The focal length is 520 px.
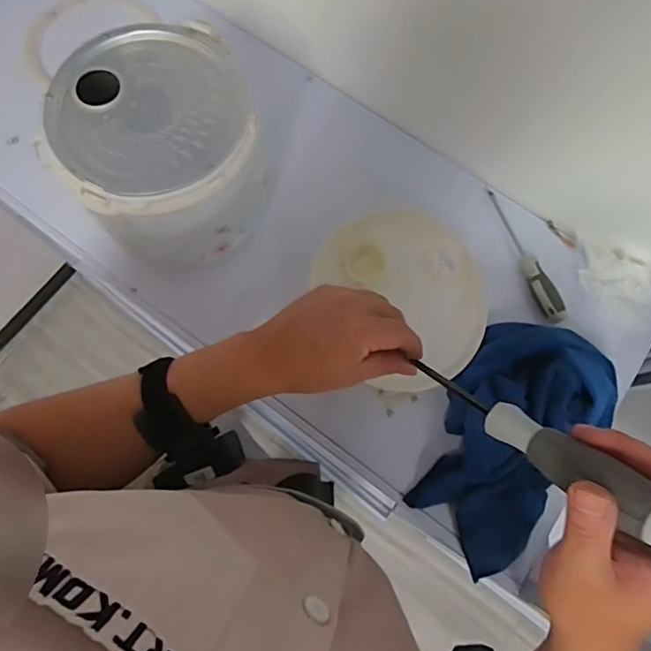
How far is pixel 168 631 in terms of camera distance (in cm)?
22.2

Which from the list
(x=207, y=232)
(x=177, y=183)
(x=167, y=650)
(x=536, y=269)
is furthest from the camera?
(x=536, y=269)

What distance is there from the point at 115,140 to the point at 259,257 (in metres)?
0.247

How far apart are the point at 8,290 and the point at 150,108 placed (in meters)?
1.324

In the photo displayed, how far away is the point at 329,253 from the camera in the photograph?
59.8cm

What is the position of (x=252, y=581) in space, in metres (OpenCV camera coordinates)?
(-0.040, 0.137, 0.289)

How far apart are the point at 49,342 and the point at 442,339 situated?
148.9 centimetres

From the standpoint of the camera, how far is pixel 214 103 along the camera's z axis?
0.482 metres

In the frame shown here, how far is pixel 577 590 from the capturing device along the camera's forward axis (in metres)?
0.291

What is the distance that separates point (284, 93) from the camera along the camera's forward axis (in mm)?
691

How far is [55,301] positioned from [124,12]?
1.143m

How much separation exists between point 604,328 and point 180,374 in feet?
1.749

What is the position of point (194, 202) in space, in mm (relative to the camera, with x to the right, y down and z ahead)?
(-121, -116, 469)

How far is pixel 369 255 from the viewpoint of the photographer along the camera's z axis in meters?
0.620

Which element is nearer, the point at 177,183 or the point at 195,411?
the point at 195,411

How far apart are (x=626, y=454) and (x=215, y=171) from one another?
1.257 ft

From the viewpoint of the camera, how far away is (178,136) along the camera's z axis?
482 mm

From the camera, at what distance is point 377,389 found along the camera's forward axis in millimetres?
616

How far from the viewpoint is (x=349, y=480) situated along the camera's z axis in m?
1.456

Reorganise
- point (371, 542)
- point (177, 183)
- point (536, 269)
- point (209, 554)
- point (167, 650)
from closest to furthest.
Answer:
point (167, 650) → point (209, 554) → point (177, 183) → point (536, 269) → point (371, 542)

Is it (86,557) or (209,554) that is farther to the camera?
(209,554)

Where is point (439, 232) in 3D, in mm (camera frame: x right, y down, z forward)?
(141, -119, 638)

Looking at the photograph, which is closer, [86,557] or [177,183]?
[86,557]
